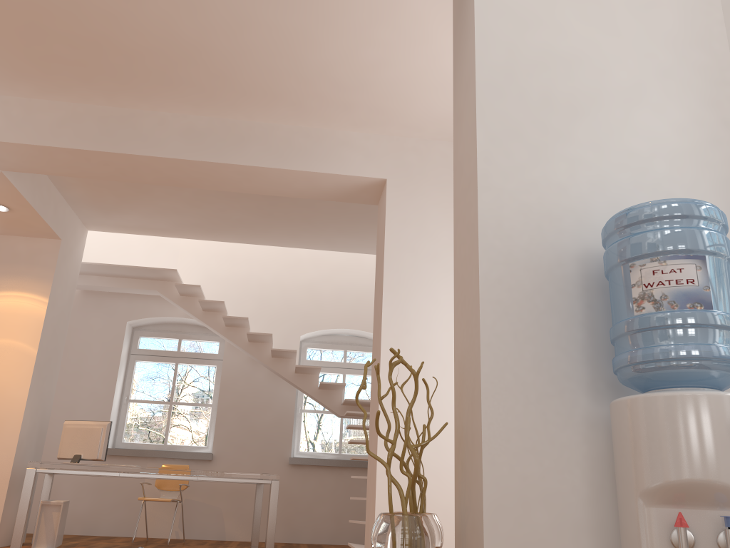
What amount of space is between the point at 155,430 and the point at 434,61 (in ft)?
25.7

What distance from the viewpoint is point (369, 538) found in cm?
440

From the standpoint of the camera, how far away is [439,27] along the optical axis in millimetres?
3984

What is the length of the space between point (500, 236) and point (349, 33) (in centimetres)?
235

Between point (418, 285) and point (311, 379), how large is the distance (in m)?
3.35

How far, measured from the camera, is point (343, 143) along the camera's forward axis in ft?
16.8

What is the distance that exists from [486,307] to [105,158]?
3833 millimetres

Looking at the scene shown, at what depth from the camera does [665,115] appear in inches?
100

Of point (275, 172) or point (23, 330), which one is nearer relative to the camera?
point (275, 172)

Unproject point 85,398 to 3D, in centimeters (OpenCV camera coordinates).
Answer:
(-353, 157, 800)

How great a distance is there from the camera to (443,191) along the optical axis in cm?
509

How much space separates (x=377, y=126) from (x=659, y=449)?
3824mm

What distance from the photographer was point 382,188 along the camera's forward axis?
5236 mm

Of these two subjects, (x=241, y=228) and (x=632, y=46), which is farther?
(x=241, y=228)

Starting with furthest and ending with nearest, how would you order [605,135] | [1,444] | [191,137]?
[1,444] → [191,137] → [605,135]

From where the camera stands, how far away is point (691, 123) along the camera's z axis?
2555 millimetres

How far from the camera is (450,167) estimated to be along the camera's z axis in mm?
5177

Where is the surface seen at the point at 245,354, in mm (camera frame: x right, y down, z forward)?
(-1590, 1077, 8417)

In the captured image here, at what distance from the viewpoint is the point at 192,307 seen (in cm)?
786

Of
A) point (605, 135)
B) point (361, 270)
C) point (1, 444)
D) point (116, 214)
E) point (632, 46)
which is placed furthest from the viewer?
point (361, 270)

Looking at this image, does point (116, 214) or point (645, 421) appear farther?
point (116, 214)

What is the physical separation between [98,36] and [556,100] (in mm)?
3167

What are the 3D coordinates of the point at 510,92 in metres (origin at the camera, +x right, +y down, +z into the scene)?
(0.58, -0.72, 2.50)
